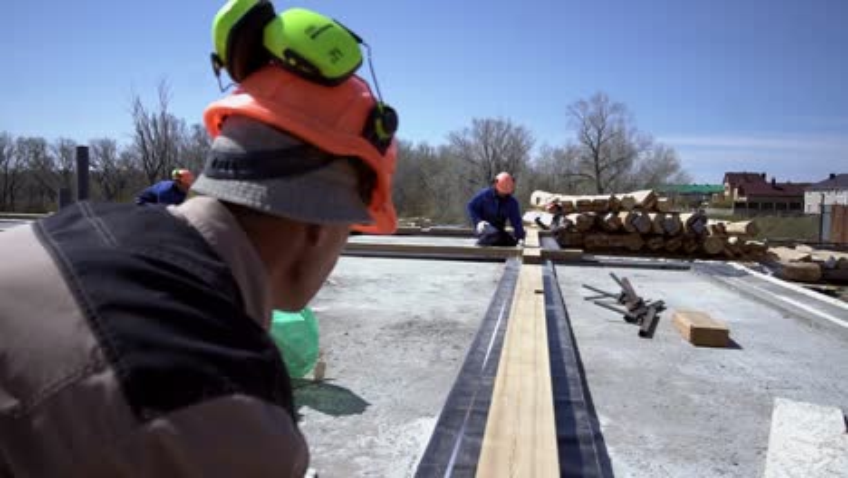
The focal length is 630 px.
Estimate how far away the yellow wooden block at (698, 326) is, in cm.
433.6
